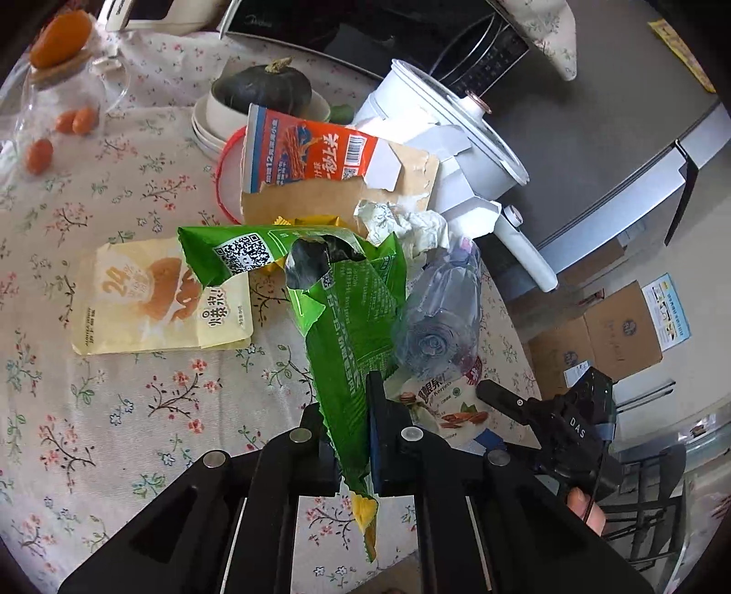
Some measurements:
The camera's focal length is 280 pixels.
If I'm looking through this camera, how far away is the white electric pot at (438, 118)?
Around 222 mm.

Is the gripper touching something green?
Yes, it is holding a green wrapper.

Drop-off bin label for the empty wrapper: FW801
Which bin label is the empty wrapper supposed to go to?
Bin FW801

i need the depth for the torn orange-and-blue box at (310, 155)
Around 219 mm.

nearer the camera? the yellow bread bag at (146, 297) or the dark squash at (262, 87)
The yellow bread bag.

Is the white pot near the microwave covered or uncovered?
The pot is covered with its lid.

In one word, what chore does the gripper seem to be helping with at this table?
Tidying

